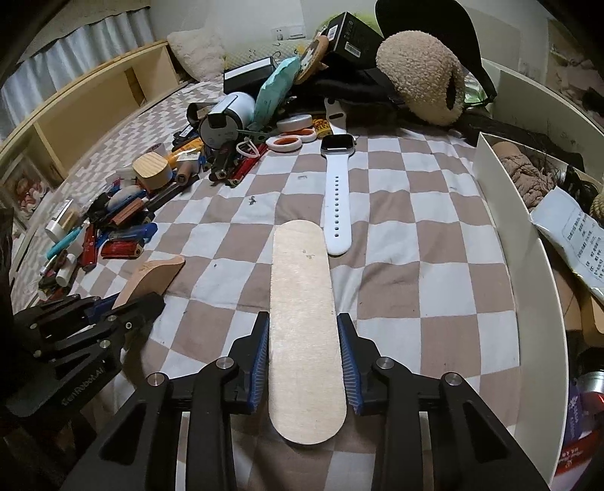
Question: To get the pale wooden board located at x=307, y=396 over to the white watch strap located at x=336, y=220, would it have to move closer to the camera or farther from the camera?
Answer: farther

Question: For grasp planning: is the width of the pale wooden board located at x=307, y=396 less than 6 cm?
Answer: Yes

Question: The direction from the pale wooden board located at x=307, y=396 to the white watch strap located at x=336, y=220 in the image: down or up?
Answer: up

